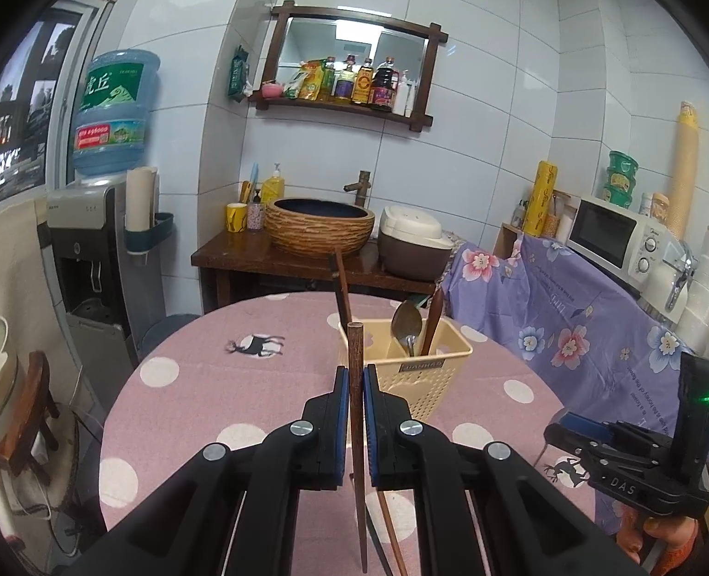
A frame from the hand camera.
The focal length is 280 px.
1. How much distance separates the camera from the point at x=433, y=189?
~1214 mm
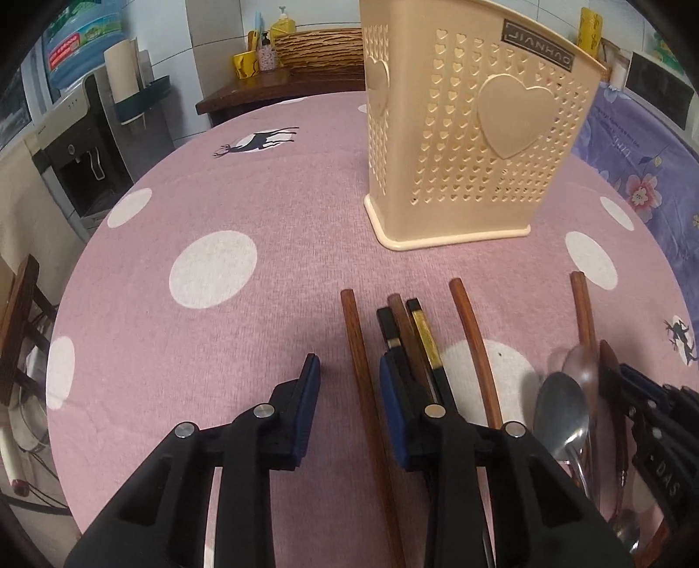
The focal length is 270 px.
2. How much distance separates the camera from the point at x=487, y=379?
~119 mm
